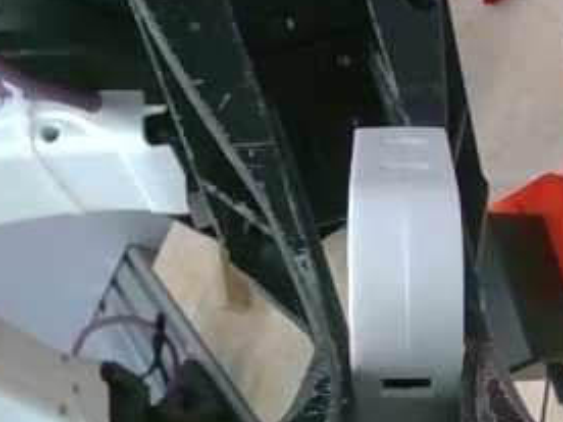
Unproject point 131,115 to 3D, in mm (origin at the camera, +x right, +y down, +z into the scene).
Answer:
(-55, -36, 352)

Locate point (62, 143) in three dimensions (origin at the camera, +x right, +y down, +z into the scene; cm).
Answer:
(-8.1, -2.5, 35.7)

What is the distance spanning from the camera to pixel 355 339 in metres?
0.126

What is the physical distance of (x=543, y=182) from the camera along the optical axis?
0.406 meters

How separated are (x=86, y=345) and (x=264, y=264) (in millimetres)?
807

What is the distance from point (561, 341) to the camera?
36.9 centimetres

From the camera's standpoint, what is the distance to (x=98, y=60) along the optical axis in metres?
0.314

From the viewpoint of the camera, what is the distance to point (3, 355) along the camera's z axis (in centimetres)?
54.5

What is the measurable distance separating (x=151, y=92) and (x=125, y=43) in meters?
0.041

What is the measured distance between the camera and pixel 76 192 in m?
0.375

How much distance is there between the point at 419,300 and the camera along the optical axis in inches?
4.84

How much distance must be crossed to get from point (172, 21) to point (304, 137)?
0.050 m

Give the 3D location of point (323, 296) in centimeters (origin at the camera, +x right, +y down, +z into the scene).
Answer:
(0.9, 1.7, 17.8)

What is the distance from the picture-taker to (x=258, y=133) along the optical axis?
7.52 inches

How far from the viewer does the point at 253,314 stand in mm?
757
